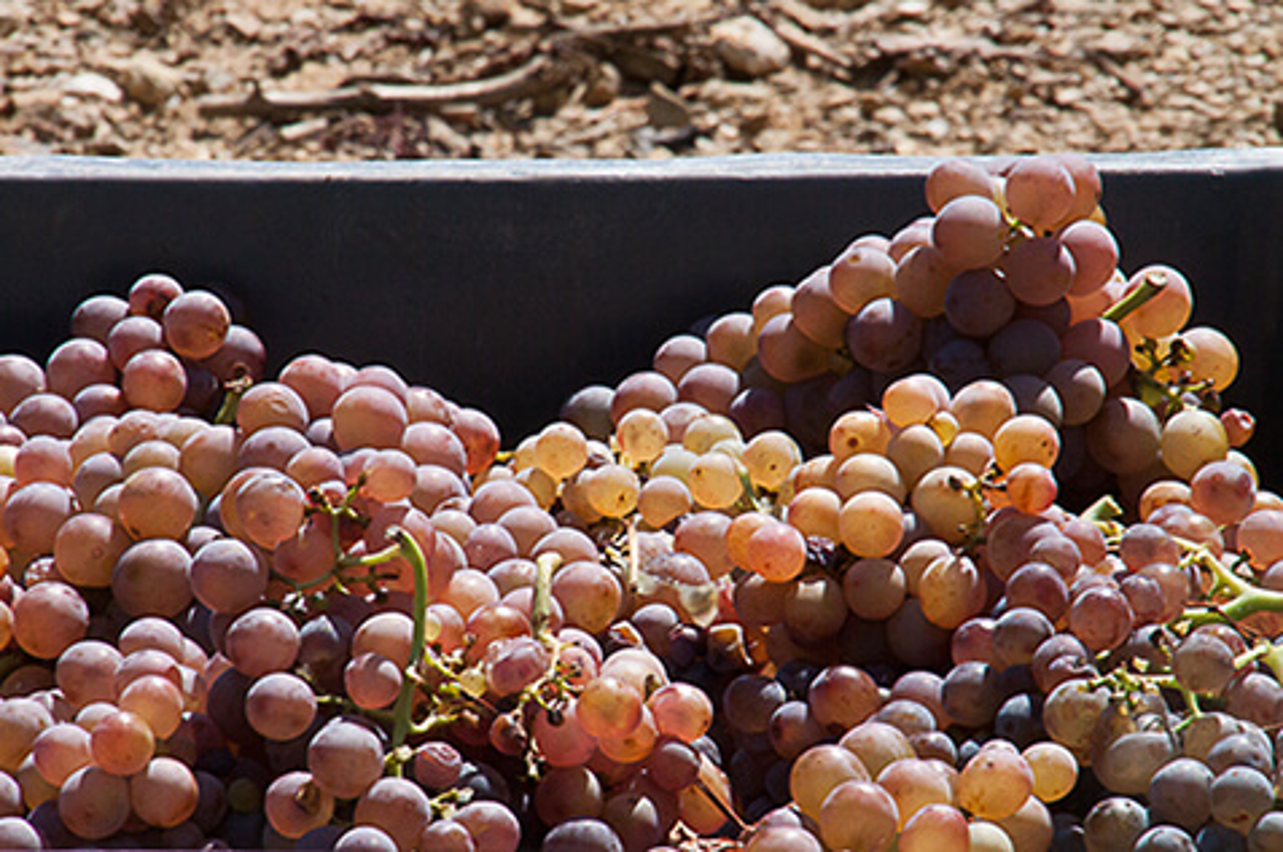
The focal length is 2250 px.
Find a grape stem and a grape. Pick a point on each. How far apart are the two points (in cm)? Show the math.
Grape stem: at (415, 638), depth: about 44.6 cm
Grape: at (157, 503), depth: about 47.3 cm
Offset in the image plane: about 6.3 cm
Depth offset = 47.3 - 44.6 = 2.7 cm
Total distance = sqrt(offset in the image plane^2 + depth offset^2) = sqrt(6.3^2 + 2.7^2) = 6.9 cm
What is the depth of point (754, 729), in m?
0.480
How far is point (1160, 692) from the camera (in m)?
0.457
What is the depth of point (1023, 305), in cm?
51.8
